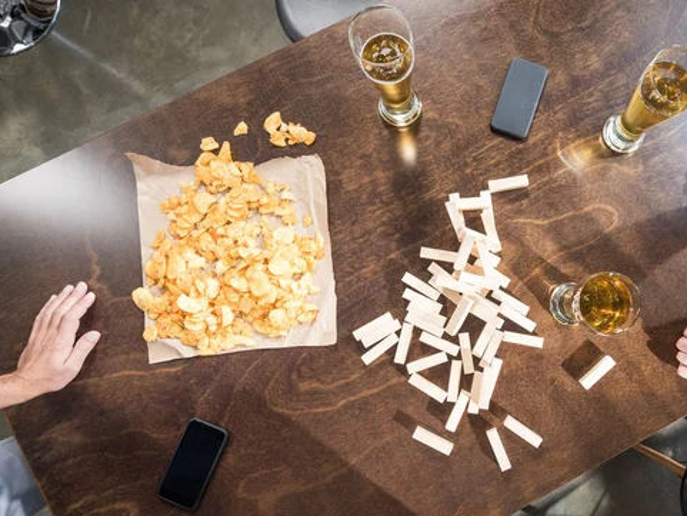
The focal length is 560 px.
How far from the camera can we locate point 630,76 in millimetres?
1504

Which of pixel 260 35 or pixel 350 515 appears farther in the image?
pixel 260 35

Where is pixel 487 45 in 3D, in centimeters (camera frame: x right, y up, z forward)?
(40, 59, 154)

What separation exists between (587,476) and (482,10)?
6.37ft

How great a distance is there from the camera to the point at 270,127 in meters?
1.55

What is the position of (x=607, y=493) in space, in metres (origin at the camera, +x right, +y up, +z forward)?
(1.13, -1.01, 2.37)

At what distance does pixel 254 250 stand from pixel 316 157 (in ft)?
1.01

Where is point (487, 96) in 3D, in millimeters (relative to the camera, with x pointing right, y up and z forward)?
(397, 444, 1529)

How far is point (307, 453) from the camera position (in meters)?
1.46

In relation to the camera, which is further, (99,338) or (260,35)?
(260,35)

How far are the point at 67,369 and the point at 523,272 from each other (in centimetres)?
124

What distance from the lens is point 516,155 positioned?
1.51 metres

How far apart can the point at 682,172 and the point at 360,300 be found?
3.02ft

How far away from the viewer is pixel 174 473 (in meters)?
1.47

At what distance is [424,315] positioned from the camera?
1.48m

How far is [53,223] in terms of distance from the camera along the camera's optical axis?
1.58 meters

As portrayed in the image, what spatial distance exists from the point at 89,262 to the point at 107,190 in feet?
0.68

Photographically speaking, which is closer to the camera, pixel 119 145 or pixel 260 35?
pixel 119 145

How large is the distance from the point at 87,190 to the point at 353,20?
2.86ft

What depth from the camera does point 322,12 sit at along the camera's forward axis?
202 cm

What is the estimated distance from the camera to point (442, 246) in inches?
59.3
